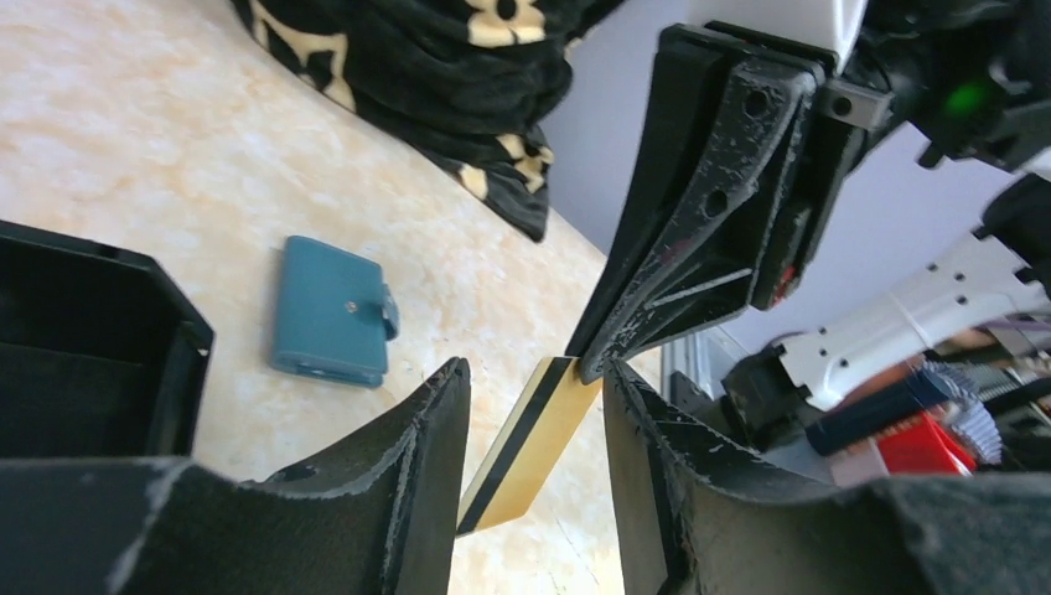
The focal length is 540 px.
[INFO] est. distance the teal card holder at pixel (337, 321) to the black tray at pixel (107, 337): 0.128 m
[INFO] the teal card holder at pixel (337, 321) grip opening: 0.083 m
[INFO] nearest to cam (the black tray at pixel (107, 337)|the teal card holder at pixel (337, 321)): the black tray
